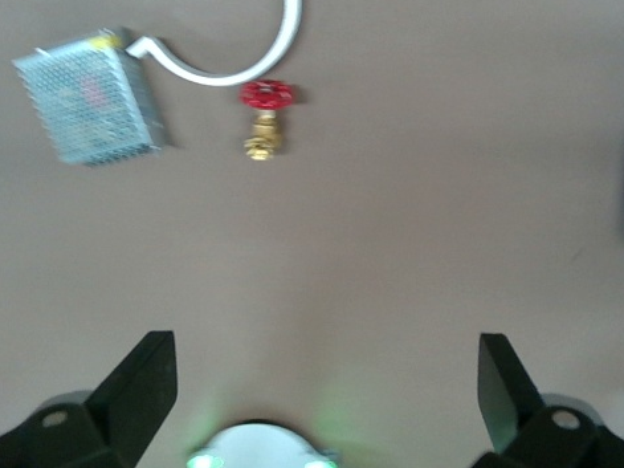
I'm about to grab the perforated metal box. How wide is it, in inches? Just the number. 4.3
I want to know how far the perforated metal box is from the camera. Measure in inches. Just the number. 19.6
How long would a straight line from the red-handled brass valve @ (268, 97) to the perforated metal box @ (88, 88) be, in inches? Just the number. 7.0
